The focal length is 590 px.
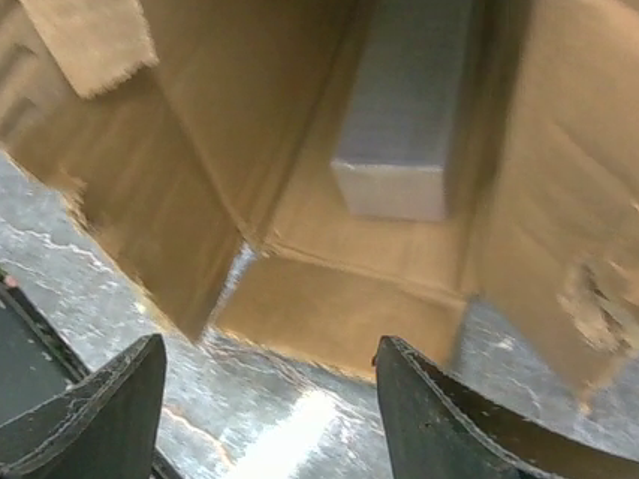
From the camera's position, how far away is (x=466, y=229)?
249 millimetres

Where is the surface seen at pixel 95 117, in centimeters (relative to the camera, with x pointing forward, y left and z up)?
(14.2, 5.5, 3.0)

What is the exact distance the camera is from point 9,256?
0.293 m

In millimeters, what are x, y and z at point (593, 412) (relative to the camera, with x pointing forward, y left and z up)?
(214, -98, -62)

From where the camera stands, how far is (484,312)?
0.780 feet

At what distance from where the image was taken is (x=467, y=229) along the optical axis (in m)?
0.249

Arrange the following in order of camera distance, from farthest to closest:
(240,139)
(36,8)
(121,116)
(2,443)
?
(240,139)
(121,116)
(36,8)
(2,443)

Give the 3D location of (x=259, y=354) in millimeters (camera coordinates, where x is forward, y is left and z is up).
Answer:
(244, 25, -48)

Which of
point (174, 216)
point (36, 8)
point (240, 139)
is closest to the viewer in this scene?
point (36, 8)

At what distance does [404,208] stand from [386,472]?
104 millimetres

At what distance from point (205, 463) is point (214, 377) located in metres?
0.035

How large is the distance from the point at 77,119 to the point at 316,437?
0.488 ft

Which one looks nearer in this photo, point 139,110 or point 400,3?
point 139,110

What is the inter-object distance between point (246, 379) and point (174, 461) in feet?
0.143

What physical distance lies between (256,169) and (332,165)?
0.030 metres

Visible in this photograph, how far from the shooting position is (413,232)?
0.252m

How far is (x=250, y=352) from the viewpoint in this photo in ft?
0.806

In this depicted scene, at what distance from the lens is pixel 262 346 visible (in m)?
0.228

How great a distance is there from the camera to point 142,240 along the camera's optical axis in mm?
171

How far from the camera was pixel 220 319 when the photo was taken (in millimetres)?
235

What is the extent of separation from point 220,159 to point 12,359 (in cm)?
14.9

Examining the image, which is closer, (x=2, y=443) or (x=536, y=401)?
(x=2, y=443)

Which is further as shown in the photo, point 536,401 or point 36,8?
point 536,401
